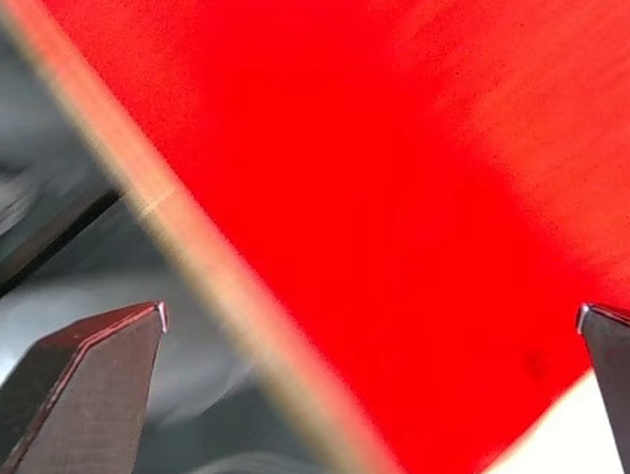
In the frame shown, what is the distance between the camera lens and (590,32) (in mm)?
178

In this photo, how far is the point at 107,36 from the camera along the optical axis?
0.255 meters

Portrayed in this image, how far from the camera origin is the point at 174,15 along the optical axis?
247 mm

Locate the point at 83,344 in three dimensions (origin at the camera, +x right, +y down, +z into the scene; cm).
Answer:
(-3.0, 1.4, 7.6)

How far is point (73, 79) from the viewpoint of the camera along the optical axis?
0.841 feet

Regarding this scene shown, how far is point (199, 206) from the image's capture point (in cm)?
21.9

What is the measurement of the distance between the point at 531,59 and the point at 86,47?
183 mm

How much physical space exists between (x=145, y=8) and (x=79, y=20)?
33mm

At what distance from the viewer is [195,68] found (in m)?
0.236

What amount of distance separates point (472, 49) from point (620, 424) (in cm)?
13.8

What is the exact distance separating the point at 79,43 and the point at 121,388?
21.6 cm

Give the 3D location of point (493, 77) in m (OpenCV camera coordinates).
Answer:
(0.057, -0.051, 0.187)

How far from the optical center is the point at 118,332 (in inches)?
3.41

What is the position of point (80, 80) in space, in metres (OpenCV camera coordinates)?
(-0.099, -0.066, 0.255)

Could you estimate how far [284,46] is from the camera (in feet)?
0.738

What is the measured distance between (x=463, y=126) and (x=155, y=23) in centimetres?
13.9

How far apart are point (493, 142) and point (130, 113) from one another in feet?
0.470

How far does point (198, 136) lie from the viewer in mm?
227
